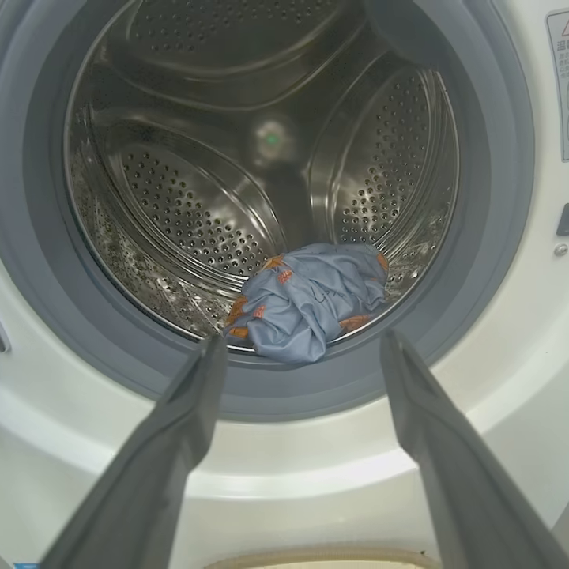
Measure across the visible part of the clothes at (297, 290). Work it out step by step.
Actual size ≈ 10.0 cm
Endpoints: (272, 259), (336, 337)
Apparent size = √((336 - 272)² + (337 - 259)²) = 101 px
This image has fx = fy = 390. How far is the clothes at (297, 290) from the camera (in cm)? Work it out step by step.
Depth = focal length · actual size / apparent size = 390 · 10.0 / 101 = 38.6 cm
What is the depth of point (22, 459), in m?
0.288
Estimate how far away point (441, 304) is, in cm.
28.5
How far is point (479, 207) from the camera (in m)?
0.251
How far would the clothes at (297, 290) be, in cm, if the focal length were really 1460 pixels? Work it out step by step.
Depth = focal length · actual size / apparent size = 1460 · 10.0 / 101 = 144.6 cm
